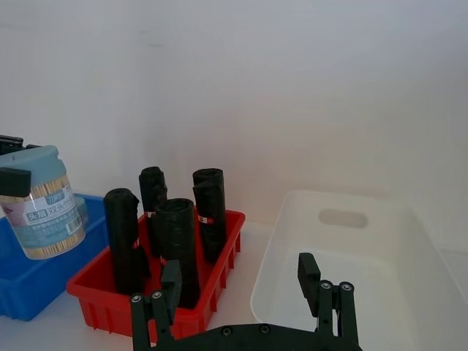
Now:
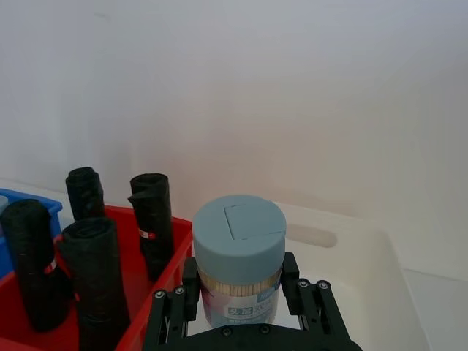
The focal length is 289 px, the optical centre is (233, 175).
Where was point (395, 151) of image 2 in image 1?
[413, 141]
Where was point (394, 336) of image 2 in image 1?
[425, 288]
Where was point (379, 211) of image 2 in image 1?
[403, 196]
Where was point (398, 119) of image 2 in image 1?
[413, 113]
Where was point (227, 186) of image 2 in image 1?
[265, 182]
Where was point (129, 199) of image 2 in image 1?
[193, 188]
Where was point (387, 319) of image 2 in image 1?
[418, 277]
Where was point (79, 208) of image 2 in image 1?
[149, 200]
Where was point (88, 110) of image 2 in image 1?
[142, 124]
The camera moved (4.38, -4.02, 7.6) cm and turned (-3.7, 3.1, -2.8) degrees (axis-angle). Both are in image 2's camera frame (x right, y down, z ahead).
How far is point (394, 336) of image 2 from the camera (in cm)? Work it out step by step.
In image 1: (425, 288)
Lens distortion: small
Without the rotation = (425, 288) rotated by (3.7, -3.1, 2.8) degrees = (394, 272)
Disparity in y = 272 - 336 = -64 px
Pixels from centre = 272 - 175 = 97 px
Depth = (focal length * move down - pixels from centre * move ahead) / disparity = (289 * (-4.02) - 97 * 7.6) / (-64) = (-1161.78 - 737.2) / (-64) = -1898.98 / (-64) = 29.7 cm
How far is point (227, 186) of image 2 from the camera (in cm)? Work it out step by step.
In image 1: (265, 182)
Lens distortion: small
Without the rotation = (265, 182) rotated by (3.7, -3.1, 2.8) degrees = (249, 165)
Disparity in x = 249 - 227 = 22 px
Pixels from centre = 249 - 233 = 16 px
Depth = (focal length * move right - pixels from centre * move ahead) / disparity = (289 * 4.38 - 16 * 7.6) / 22 = (1265.82 - 121.6) / 22 = 1144.22 / 22 = 52.0 cm
